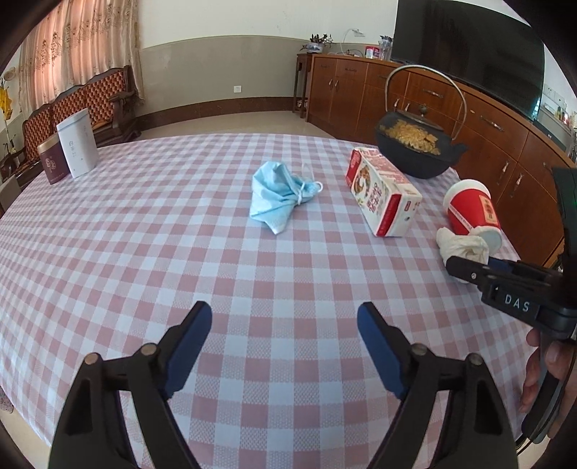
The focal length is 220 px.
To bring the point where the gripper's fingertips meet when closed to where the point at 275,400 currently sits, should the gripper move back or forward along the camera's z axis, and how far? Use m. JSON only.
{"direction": "back", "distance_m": 0.028}

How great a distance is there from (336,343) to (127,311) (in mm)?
152

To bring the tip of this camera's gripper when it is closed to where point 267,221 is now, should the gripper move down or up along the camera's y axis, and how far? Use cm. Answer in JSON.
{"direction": "up", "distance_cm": 5.6}

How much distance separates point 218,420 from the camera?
9.1cm

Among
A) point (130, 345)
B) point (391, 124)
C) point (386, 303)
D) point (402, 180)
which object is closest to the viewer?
point (130, 345)

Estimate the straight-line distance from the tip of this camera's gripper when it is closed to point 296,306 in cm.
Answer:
2.1

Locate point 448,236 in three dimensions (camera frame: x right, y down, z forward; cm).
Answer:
(16.9, -1.0, 17.8)

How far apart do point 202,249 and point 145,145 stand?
34.3cm

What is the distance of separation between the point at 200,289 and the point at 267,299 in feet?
0.165

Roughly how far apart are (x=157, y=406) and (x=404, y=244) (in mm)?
224

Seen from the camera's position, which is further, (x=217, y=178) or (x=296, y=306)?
(x=217, y=178)

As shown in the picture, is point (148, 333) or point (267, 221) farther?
point (267, 221)

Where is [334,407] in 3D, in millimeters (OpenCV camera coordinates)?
(30, 93, 100)

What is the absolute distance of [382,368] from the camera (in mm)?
74

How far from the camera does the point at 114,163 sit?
0.303 meters

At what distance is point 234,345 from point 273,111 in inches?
108.15

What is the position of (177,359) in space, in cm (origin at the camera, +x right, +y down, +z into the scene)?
(-3.9, 4.2, 6.8)

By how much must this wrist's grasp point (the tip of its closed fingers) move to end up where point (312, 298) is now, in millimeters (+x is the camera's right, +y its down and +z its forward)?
(22, 3, 22)

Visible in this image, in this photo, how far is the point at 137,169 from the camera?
11.11 inches

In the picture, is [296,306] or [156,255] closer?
[296,306]

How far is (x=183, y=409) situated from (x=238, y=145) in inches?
14.30

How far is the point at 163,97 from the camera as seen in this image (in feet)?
5.577

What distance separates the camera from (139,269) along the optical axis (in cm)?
15.8

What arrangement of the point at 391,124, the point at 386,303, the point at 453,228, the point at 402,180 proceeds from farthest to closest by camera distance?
the point at 391,124
the point at 453,228
the point at 402,180
the point at 386,303

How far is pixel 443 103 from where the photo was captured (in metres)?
0.720

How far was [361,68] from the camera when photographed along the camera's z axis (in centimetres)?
111.8

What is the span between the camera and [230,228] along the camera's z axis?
198 mm
